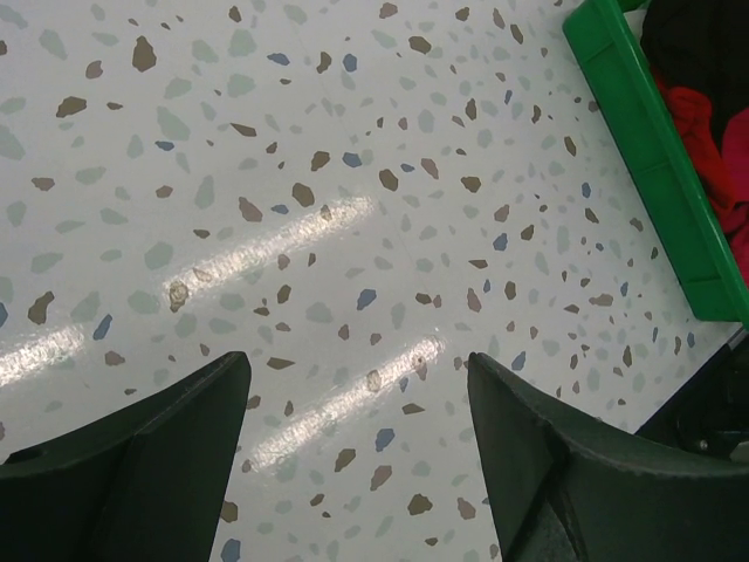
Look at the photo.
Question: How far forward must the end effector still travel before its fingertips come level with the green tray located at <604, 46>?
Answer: 36.8 centimetres in the pointing direction.

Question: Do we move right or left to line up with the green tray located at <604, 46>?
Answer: Right, no doubt.

